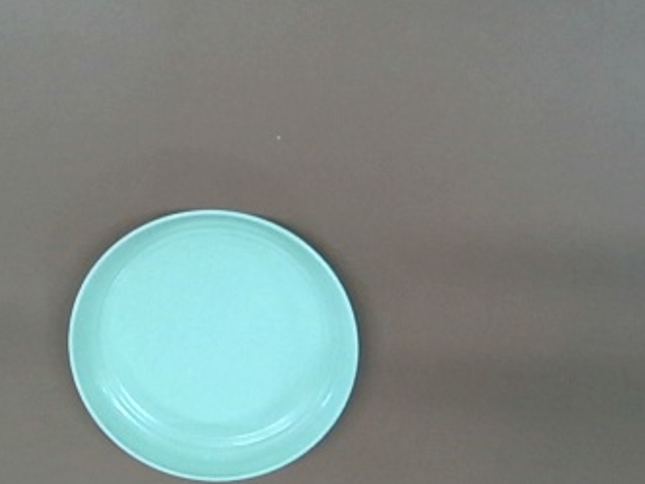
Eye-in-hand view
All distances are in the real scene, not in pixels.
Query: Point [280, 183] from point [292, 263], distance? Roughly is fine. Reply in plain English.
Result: They're about 6 centimeters apart.
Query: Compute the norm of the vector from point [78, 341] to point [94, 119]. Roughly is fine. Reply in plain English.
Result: They're about 15 centimeters apart.
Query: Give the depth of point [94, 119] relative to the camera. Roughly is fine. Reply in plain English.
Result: I'd say 50 centimeters.
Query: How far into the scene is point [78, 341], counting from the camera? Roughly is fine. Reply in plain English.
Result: About 51 centimeters from the camera.
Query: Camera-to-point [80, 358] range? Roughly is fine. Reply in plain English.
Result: It's 51 centimeters away.
